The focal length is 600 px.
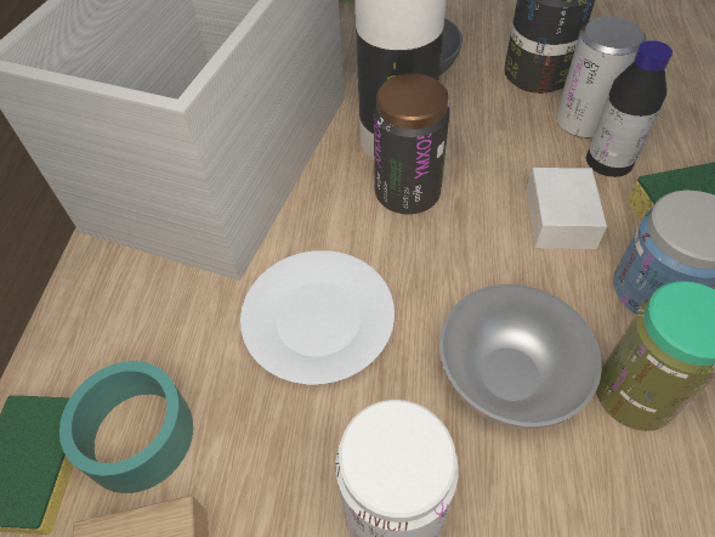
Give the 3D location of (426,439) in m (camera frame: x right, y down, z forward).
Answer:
(0.042, 0.103, 0.370)

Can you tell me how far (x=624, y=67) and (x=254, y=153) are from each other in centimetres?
39.4

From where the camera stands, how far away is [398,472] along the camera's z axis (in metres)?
0.36

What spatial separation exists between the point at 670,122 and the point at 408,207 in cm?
34.8

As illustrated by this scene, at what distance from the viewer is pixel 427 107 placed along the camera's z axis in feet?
1.80

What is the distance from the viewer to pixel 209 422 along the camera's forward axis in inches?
20.67

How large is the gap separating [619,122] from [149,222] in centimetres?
48.3

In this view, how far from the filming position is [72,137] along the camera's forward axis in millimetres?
508

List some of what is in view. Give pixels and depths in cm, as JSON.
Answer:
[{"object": "jar", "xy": [409, 142], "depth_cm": 56.1}]

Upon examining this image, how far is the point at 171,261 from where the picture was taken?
0.63m

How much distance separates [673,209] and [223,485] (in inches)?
17.18

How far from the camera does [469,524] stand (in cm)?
47.3

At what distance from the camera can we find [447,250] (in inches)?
24.53

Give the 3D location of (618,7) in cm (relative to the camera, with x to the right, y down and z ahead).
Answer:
(37.5, -37.5, 86.2)

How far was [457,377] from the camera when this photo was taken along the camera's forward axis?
1.712 ft
